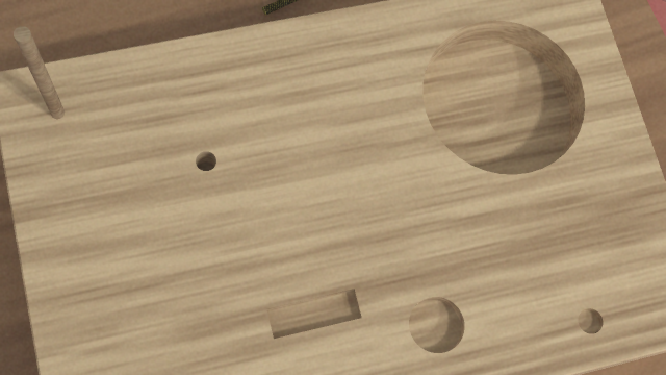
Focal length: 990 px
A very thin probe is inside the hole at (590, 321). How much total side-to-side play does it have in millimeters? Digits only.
7
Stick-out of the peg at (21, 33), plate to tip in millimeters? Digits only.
52
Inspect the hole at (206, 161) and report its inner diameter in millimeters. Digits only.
6
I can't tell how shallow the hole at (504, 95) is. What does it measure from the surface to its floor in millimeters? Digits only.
14
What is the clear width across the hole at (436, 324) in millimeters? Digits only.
16
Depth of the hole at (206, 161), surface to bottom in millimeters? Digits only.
10
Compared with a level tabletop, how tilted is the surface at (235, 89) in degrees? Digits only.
0
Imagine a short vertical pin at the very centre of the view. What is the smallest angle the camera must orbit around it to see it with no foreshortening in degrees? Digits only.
72
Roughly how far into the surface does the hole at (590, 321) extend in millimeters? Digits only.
3
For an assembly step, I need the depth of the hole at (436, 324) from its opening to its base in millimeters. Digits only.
5
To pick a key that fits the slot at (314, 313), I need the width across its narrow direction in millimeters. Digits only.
9
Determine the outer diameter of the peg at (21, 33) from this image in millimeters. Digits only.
4
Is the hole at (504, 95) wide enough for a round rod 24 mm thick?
Yes
